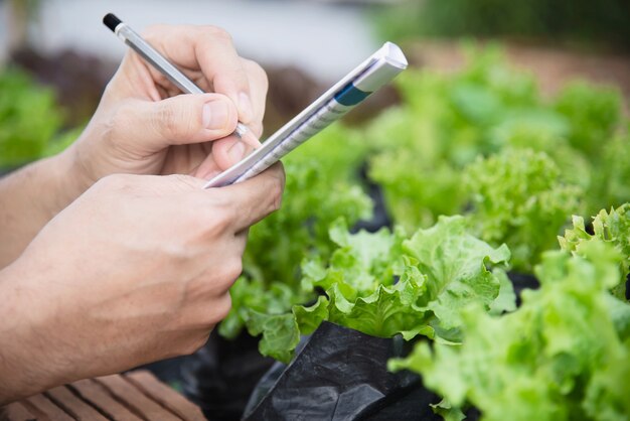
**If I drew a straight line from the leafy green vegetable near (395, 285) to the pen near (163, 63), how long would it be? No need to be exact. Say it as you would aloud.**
Nine inches

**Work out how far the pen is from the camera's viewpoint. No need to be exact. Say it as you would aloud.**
Twenty-eight inches

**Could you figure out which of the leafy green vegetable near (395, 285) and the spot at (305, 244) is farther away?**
The spot at (305, 244)

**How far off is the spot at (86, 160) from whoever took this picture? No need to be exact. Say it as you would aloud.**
Twenty-nine inches

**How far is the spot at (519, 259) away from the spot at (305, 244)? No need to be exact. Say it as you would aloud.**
Seven inches

